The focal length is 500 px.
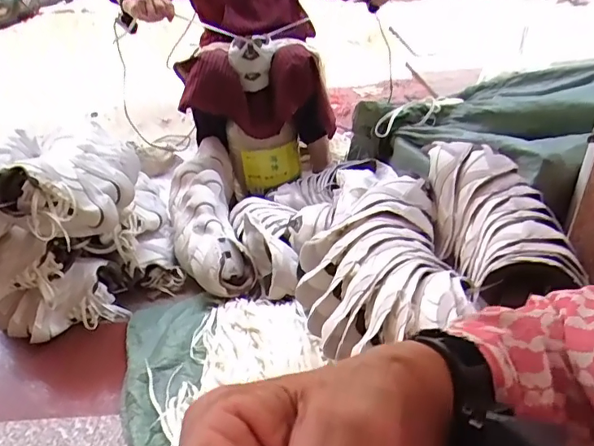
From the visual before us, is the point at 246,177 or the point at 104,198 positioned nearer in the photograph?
the point at 104,198

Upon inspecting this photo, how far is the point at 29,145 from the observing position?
115.9 centimetres

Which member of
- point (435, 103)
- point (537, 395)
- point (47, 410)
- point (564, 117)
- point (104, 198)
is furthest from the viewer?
point (435, 103)

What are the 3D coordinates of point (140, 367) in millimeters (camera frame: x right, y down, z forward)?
(-302, 278, 958)

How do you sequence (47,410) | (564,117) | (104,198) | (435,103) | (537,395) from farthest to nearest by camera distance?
(435,103) → (564,117) → (47,410) → (104,198) → (537,395)

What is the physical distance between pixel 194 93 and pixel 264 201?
346 millimetres

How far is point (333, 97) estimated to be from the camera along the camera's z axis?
2658mm

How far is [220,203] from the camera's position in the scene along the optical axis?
1316mm

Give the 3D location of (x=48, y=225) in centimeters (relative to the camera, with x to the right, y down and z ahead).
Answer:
(-47.8, 0.5, 95.6)

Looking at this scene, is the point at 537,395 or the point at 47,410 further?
the point at 47,410

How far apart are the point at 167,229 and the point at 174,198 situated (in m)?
0.097

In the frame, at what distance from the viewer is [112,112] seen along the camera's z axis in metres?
2.331

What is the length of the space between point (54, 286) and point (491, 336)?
98.7 centimetres

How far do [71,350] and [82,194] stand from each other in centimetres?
37.5

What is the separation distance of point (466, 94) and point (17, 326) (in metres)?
1.569

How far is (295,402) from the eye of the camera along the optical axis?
6.44 inches

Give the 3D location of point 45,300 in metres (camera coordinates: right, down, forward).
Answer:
(-0.529, 0.163, 1.044)

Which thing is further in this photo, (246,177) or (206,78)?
(246,177)

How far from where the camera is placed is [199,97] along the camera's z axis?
1326 mm

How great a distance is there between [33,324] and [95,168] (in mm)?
356

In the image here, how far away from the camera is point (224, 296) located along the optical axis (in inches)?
44.71

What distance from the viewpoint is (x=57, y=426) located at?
35.98 inches

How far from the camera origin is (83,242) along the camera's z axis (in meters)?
1.087
